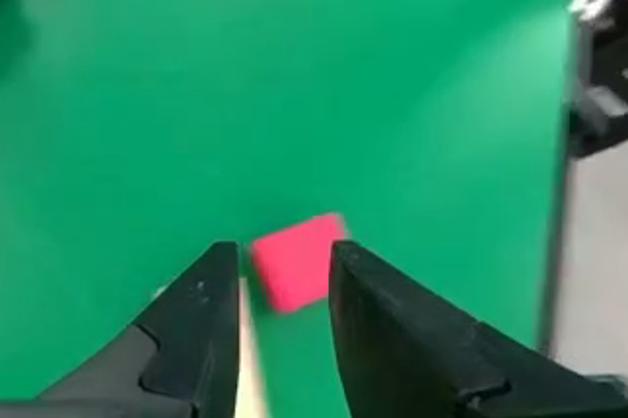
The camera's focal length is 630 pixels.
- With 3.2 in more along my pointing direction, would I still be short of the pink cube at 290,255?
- yes
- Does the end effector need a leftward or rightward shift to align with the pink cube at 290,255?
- With respect to the fingers, the pink cube at 290,255 is located on the right.
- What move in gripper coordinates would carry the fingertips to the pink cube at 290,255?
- In the end effector's own frame, reaching the pink cube at 290,255 takes a move of 0.6 in right, 2.2 in down and 4.5 in forward.
